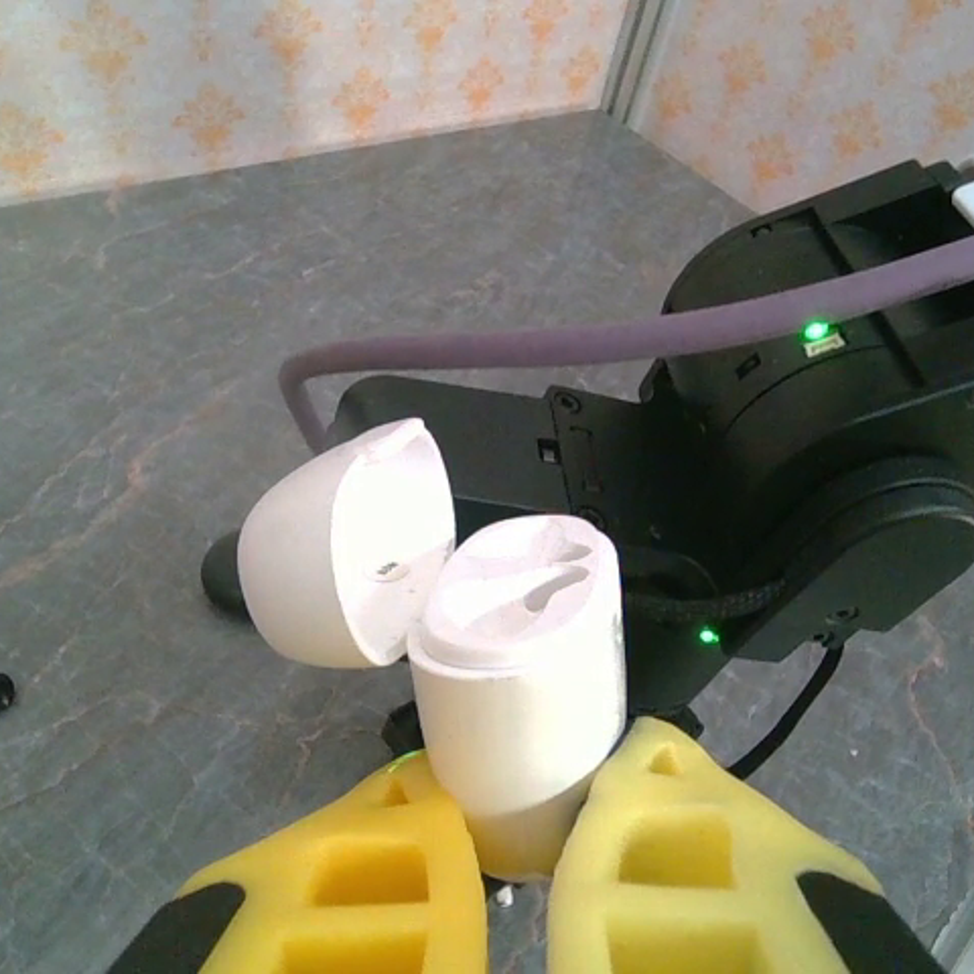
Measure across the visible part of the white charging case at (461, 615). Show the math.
Real size ≈ 4.2 cm
Edge pixels: (313, 460), (601, 762)
Size in pixels = √((601 - 313)² + (762 - 460)²) = 417 px
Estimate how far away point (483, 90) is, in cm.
80.0
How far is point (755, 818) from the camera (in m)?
0.069
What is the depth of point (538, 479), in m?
0.177
